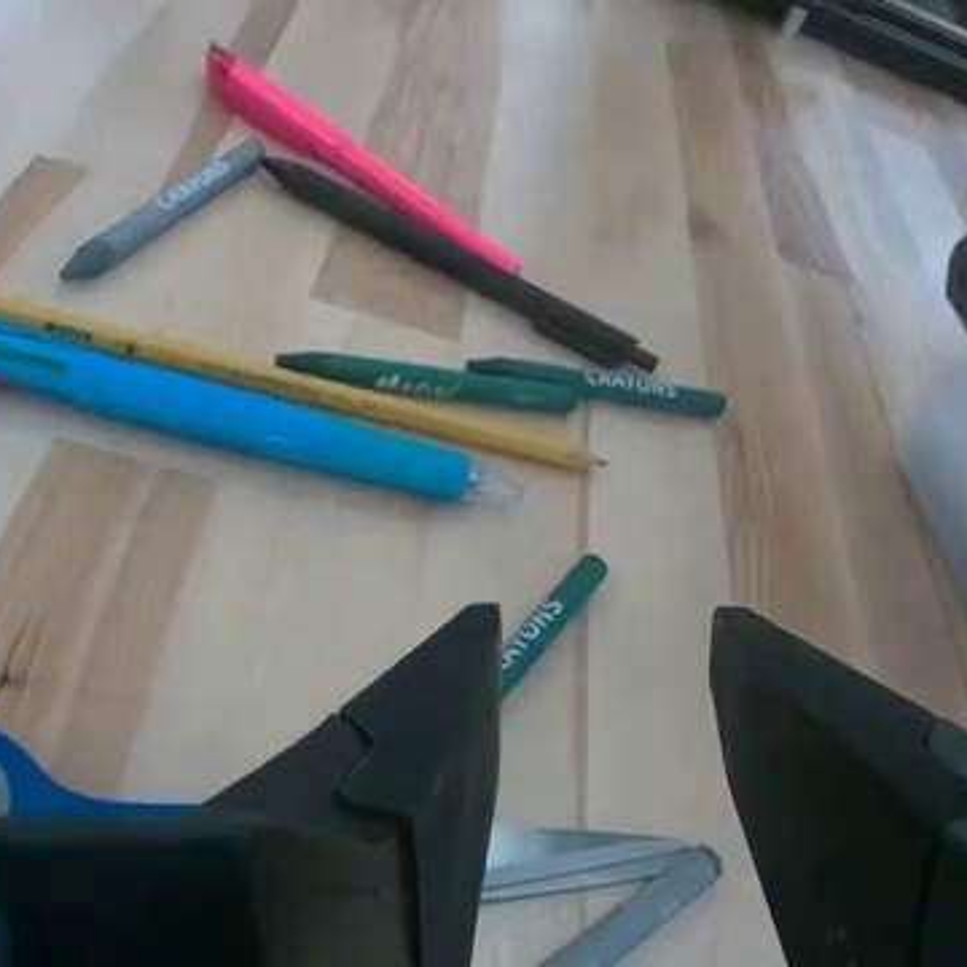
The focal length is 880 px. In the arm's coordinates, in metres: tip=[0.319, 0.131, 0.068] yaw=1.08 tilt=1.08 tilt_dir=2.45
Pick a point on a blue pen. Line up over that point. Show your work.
Blue pen: pixel (189, 404)
Spot straight below the gripper: (424, 848)
Offset right in the image ≈ -0.067 m
Offset up in the image ≈ 0.092 m
Image right, in the arm's axes = (cos(yaw), sin(yaw)) = (cos(1.08), sin(1.08)) = (0.471, 0.882)
Image up, in the arm's axes = (-sin(yaw), cos(yaw)) = (-0.882, 0.471)
Move = offset right · image right + offset up · image up = -0.067 · (0.471, 0.882) + 0.092 · (-0.882, 0.471) = (-0.113, -0.016) m
Target = tip + move = (0.319, 0.131) + (-0.113, -0.016) = (0.206, 0.115) m
Length of the move = √((-0.113)² + (-0.016)²) = 0.114 m
Already lined up (within 0.02 m)? 0.114 ≥ 0.02, so no
